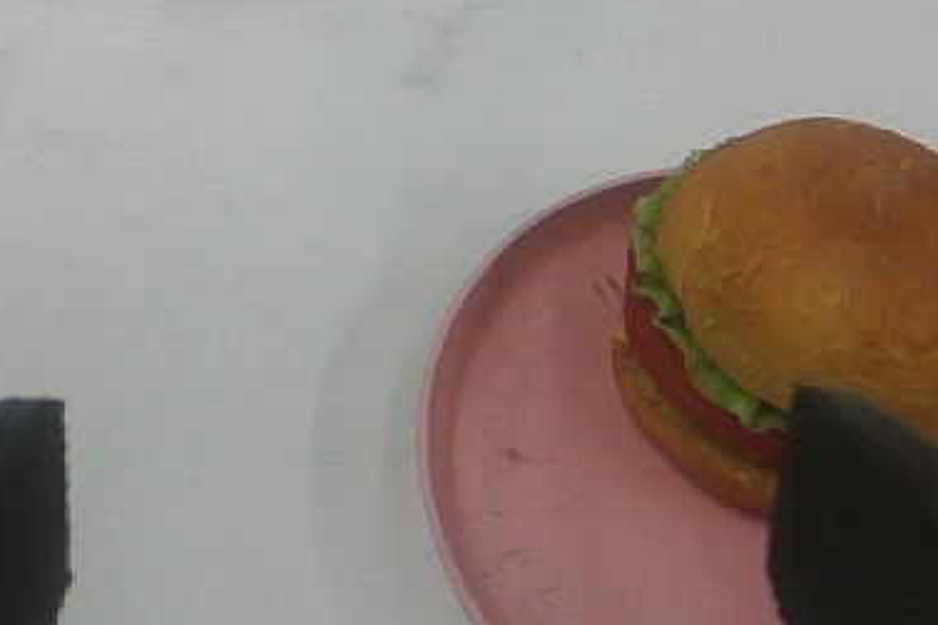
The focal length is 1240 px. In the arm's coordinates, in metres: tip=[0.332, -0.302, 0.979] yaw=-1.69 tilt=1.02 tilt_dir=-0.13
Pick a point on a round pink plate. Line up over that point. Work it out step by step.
Round pink plate: pixel (573, 583)
Going straight down, the gripper lands: below the picture
Gap right in the picture ~ 0.056 m
Gap up in the picture ~ 0.078 m
Picture right, in the arm's axes = (cos(yaw), sin(yaw)) = (cos(-1.69), sin(-1.69)) = (-0.119, -0.993)
Picture up, in the arm's axes = (-sin(yaw), cos(yaw)) = (0.993, -0.119)
Move = gap right * picture right + gap up * picture up = 0.056 * (-0.119, -0.993) + 0.078 * (0.993, -0.119) = (0.071, -0.065) m
Target = tip + move = (0.332, -0.302) + (0.071, -0.065) = (0.403, -0.367) m
Distance to move = sqrt(0.071**2 + (-0.065)**2) = 0.096 m
Lined up already (within 0.02 m)? 0.096 >= 0.02, so no
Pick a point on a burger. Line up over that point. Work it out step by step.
Burger: pixel (839, 285)
Going straight down, the gripper lands: below the picture
Gap right in the picture ~ 0.116 m
Gap up in the picture ~ 0.124 m
Picture right, in the arm's axes = (cos(yaw), sin(yaw)) = (cos(-1.69), sin(-1.69)) = (-0.119, -0.993)
Picture up, in the arm's axes = (-sin(yaw), cos(yaw)) = (0.993, -0.119)
Move = gap right * picture right + gap up * picture up = 0.116 * (-0.119, -0.993) + 0.124 * (0.993, -0.119) = (0.109, -0.130) m
Target = tip + move = (0.332, -0.302) + (0.109, -0.130) = (0.441, -0.432) m
Distance to move = sqrt(0.109**2 + (-0.130)**2) = 0.170 m
Lined up already (within 0.02 m)? 0.170 >= 0.02, so no
